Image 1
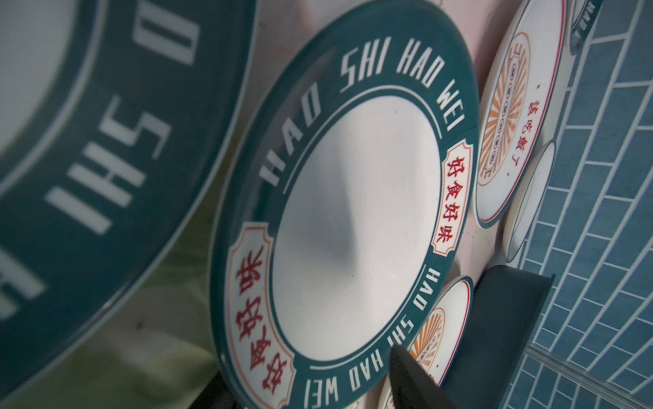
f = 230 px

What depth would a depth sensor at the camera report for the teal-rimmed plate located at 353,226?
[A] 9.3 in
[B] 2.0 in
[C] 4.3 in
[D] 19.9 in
C

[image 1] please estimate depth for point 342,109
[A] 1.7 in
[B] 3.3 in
B

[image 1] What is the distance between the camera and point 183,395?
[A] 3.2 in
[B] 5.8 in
A

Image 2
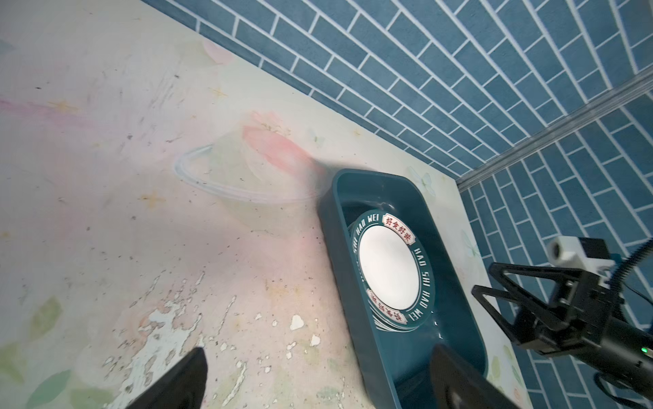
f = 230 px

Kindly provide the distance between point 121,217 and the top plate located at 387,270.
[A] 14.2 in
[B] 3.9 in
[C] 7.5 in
A

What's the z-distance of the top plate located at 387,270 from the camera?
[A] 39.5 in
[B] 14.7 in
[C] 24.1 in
B

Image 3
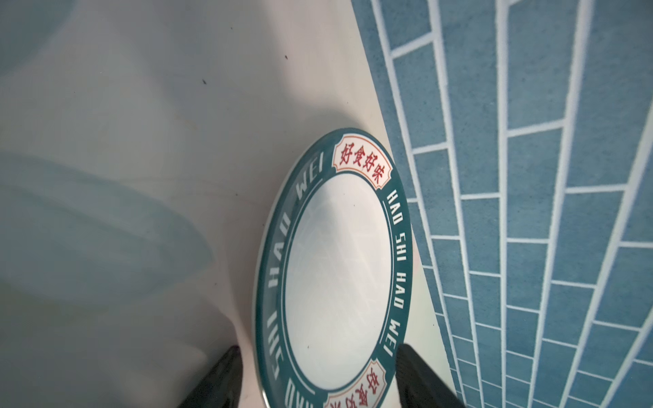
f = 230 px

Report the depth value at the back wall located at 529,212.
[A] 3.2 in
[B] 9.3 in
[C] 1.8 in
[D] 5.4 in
B

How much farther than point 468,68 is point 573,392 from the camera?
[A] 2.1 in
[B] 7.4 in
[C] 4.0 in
B

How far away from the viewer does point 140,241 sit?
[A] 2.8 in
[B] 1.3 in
A

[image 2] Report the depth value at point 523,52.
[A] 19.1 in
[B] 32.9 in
A

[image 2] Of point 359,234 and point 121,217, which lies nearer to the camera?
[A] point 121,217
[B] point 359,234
A

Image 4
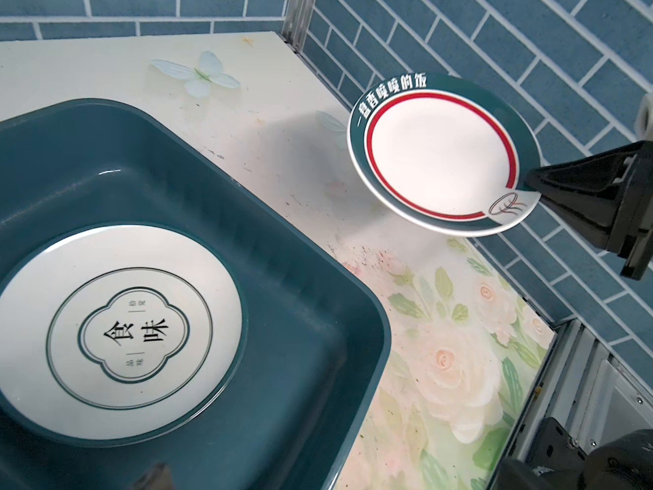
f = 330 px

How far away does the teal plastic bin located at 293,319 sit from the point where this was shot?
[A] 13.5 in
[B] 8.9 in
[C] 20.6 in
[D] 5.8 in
A

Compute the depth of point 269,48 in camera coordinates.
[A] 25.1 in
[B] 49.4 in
A

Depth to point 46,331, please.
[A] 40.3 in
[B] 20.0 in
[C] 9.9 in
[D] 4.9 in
C

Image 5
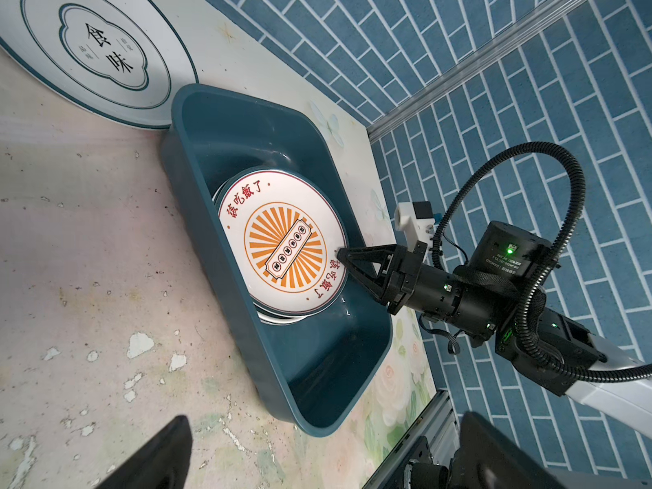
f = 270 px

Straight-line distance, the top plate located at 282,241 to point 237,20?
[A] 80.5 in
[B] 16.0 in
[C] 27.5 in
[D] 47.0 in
B

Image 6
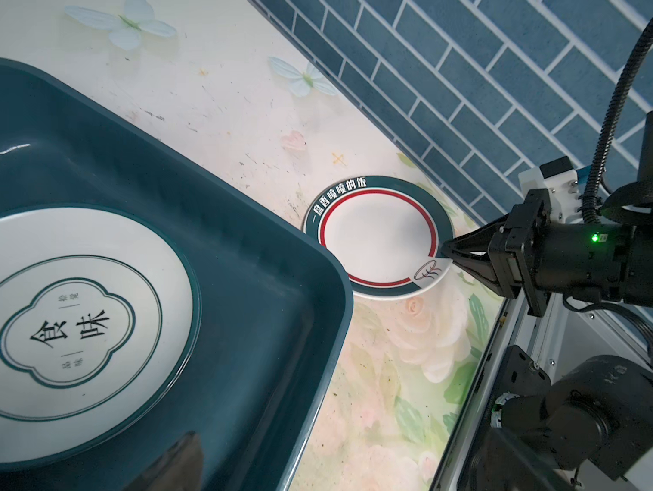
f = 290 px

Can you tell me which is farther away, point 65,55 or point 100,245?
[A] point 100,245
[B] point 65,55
B

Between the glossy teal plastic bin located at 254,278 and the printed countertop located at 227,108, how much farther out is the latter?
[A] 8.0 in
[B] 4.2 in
B

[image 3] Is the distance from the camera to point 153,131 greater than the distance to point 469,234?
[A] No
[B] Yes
A

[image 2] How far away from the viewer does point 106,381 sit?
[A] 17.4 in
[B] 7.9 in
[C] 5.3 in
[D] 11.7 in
B

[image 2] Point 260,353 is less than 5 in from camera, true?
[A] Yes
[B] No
B

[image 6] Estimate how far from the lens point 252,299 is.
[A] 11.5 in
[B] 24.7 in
A

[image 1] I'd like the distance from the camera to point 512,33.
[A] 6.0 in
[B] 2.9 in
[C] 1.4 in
A

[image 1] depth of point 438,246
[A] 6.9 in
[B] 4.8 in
A

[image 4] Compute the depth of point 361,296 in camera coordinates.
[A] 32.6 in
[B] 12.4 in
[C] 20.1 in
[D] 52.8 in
B

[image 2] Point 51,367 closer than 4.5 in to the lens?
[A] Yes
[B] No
B

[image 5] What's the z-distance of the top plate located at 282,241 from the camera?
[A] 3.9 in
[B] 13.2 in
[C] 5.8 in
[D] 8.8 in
B

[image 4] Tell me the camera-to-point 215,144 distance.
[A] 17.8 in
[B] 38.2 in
A

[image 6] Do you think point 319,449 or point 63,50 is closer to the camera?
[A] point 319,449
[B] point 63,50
A

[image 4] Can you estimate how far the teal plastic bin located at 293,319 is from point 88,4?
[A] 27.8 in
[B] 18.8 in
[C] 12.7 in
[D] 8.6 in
B

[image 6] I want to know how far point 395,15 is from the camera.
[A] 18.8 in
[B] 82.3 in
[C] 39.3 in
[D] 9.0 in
A

